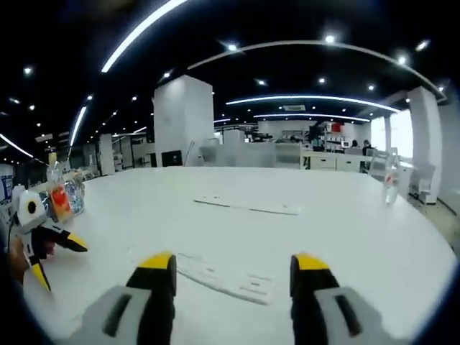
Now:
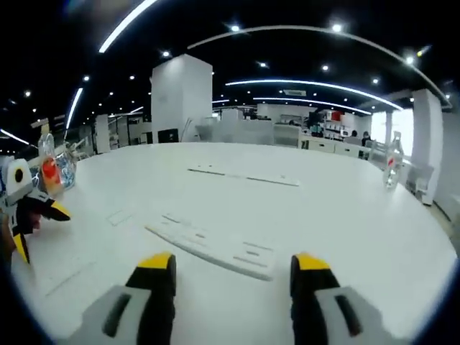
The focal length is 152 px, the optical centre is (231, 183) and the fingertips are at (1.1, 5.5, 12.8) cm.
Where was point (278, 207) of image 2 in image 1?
[279, 239]
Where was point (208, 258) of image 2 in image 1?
[218, 288]
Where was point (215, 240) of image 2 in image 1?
[224, 273]
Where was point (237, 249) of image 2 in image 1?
[243, 281]
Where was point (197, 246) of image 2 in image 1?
[208, 279]
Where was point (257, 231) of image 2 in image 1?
[260, 264]
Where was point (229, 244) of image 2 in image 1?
[236, 276]
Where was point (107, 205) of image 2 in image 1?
[117, 234]
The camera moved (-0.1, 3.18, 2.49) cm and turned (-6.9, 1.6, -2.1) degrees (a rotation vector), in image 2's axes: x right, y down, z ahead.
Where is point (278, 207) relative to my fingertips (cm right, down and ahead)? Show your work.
Same point in image 1: (279, 239)
Lens distortion: too large to triangulate
Depth ≈ 22.8 cm
Right of the camera ≈ 7.4 cm
Down from the camera ≈ 3.8 cm
From the fingertips = (right, down, depth) − fingertips = (7.4, 3.8, 22.8) − (1.1, 5.5, 12.8) = (6.3, -1.7, 10.0) cm
Would closing now pinch that exact spot? no
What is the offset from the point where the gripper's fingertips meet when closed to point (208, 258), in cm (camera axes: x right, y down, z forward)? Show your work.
Same point in image 1: (218, 288)
Lens distortion: too large to triangulate
Depth ≈ 13.7 cm
Right of the camera ≈ -2.2 cm
Down from the camera ≈ 7.5 cm
From the fingertips = (right, down, depth) − fingertips = (-2.2, 7.5, 13.7) − (1.1, 5.5, 12.8) = (-3.3, 2.0, 0.9) cm
Would closing now pinch that exact spot? no
